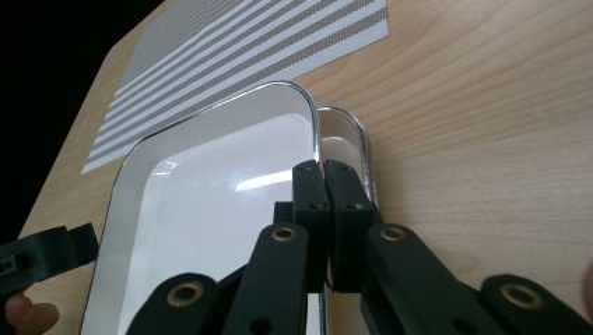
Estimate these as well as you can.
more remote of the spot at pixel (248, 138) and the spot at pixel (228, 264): The spot at pixel (248, 138)
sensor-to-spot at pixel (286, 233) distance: 69 millimetres
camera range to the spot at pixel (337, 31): 210 millimetres
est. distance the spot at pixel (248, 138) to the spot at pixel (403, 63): 96 millimetres
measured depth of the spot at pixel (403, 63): 166 millimetres
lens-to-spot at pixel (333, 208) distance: 78 millimetres
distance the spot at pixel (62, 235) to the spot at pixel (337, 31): 208 millimetres
